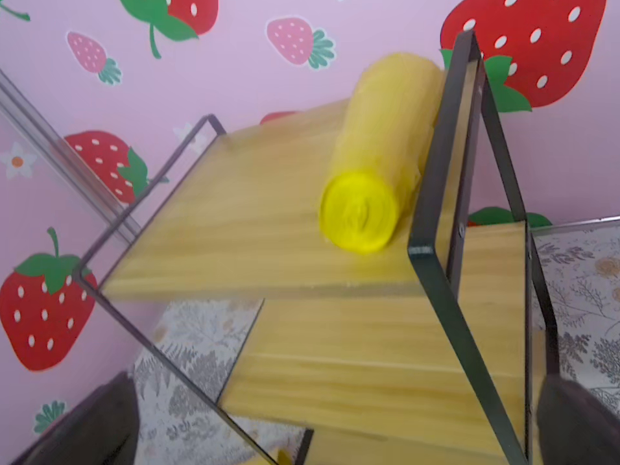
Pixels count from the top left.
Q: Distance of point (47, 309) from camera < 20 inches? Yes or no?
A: no
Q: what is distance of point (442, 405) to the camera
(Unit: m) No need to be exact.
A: around 0.36 meters
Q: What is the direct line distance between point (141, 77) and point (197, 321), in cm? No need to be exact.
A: around 44 centimeters
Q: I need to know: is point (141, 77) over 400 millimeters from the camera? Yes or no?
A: yes
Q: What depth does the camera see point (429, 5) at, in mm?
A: around 473 millimeters
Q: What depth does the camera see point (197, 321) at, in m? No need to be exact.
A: around 0.88 meters
